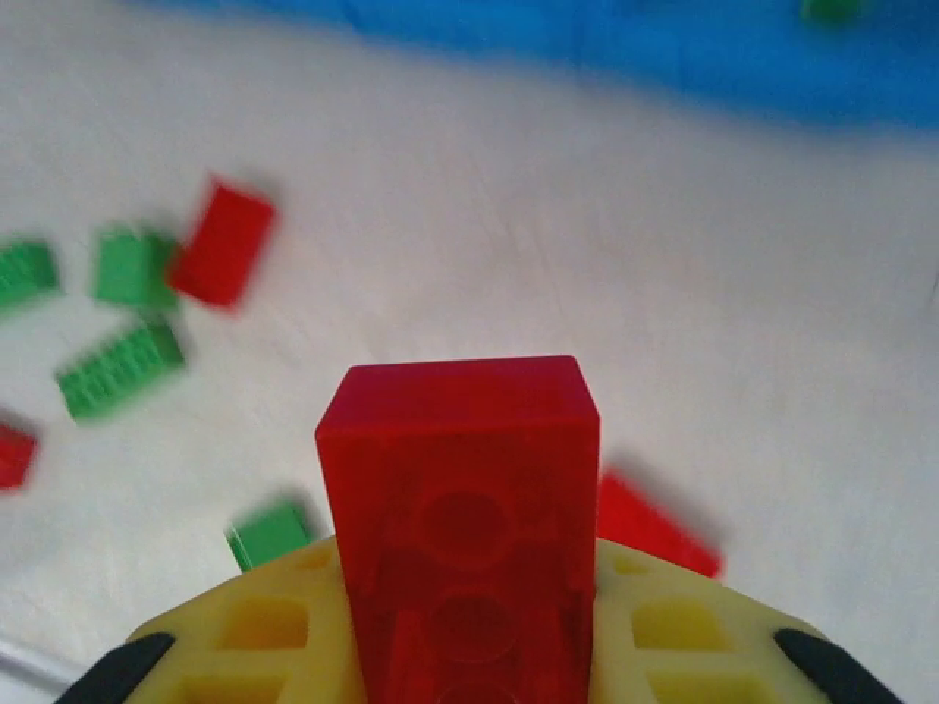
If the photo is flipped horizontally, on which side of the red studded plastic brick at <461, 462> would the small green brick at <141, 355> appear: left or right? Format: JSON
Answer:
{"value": "right"}
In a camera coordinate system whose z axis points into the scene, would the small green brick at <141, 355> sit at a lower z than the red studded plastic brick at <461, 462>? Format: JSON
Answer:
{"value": "no"}
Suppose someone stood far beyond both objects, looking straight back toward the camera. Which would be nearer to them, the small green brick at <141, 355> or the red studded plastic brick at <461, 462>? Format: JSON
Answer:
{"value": "the small green brick"}
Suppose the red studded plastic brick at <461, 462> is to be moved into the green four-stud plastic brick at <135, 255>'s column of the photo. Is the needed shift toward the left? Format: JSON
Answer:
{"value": "yes"}
